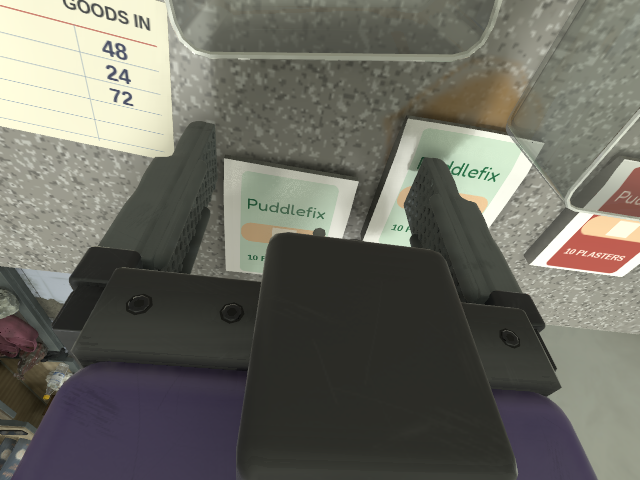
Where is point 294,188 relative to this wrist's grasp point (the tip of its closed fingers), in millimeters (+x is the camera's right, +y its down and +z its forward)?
(-14, 4, 38)

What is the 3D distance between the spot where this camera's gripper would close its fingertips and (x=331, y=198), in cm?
4.3

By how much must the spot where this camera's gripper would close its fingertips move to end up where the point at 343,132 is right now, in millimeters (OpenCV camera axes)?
(13, -23, 22)

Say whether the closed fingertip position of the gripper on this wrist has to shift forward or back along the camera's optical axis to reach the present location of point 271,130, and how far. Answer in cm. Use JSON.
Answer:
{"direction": "forward", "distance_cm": 2.1}

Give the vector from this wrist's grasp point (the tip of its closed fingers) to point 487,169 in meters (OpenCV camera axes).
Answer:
(0.091, -0.005, 0.028)

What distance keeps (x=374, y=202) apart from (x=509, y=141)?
2.99 inches

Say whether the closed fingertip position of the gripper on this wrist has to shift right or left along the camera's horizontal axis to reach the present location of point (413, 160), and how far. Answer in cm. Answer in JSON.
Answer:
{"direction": "right", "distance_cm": 5.0}

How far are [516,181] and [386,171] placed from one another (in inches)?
2.83

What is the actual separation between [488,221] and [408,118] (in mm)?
88

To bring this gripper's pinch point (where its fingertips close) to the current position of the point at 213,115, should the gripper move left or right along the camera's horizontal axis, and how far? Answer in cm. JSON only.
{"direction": "left", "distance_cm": 5.3}

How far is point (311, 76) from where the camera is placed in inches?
6.20

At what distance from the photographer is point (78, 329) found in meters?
0.071

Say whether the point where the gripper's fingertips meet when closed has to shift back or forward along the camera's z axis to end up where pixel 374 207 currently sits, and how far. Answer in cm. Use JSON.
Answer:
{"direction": "forward", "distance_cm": 4.7}

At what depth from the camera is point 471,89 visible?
0.528 feet

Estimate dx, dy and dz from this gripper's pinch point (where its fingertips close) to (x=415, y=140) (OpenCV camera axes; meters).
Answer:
(0.049, -0.017, 0.017)

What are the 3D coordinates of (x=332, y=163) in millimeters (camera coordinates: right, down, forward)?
(7, -43, 190)

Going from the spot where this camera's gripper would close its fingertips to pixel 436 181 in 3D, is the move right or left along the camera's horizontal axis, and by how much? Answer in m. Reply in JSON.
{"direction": "right", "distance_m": 0.048}

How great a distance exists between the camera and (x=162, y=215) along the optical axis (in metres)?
0.098

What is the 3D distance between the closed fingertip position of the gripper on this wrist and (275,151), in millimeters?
41

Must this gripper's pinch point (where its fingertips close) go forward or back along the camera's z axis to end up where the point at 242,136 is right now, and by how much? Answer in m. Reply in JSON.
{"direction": "forward", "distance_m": 0.024}
